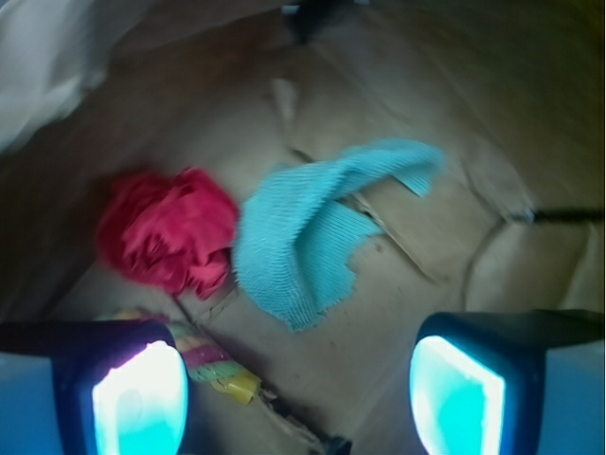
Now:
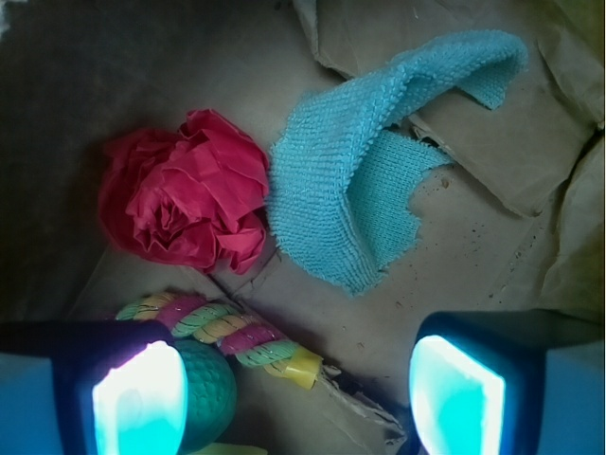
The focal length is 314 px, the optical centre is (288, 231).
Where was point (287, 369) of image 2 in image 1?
[229, 385]
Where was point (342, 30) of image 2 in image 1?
[310, 123]
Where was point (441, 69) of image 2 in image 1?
[368, 166]
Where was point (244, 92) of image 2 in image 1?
[229, 156]
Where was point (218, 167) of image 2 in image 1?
[199, 212]
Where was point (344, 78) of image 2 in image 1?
[306, 159]
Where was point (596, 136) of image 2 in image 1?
[500, 223]
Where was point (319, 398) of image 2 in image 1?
[255, 419]
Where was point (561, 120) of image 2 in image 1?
[474, 210]
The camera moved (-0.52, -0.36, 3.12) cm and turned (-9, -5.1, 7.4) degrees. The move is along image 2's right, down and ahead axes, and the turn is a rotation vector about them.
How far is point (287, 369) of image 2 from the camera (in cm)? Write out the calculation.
Same point in image 1: (229, 385)
Lens distortion: small
With the camera's turn undone = (229, 385) rotated by (9, 5.1, -7.4) degrees = (276, 331)
Parallax in y = 331 - 369 = -38 px
Pixels from centre = 331 - 231 = 100 px
Depth = (focal length * move down - pixels from centre * move ahead) / parallax = (314 * (-0.36) - 100 * 3.12) / (-38) = (-113.04 - 312) / (-38) = -425.04 / (-38) = 11.2 cm
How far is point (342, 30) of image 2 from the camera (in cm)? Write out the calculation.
Same point in image 1: (310, 123)
Lens distortion: too large to triangulate
Estimated depth: about 12.5 cm
